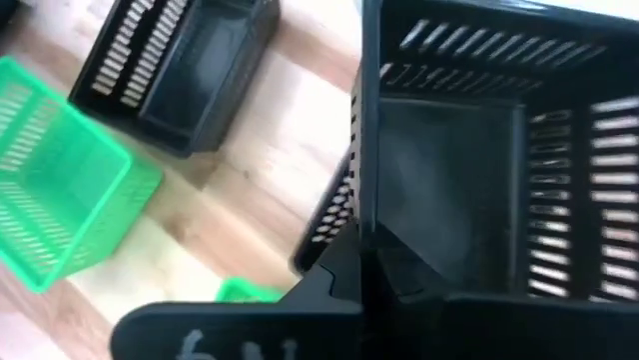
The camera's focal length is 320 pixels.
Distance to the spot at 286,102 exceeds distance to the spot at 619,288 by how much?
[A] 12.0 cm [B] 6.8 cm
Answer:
A
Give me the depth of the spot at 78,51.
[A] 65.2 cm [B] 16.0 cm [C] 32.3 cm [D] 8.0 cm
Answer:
C
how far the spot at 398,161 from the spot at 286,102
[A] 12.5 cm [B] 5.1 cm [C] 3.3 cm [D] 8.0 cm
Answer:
A
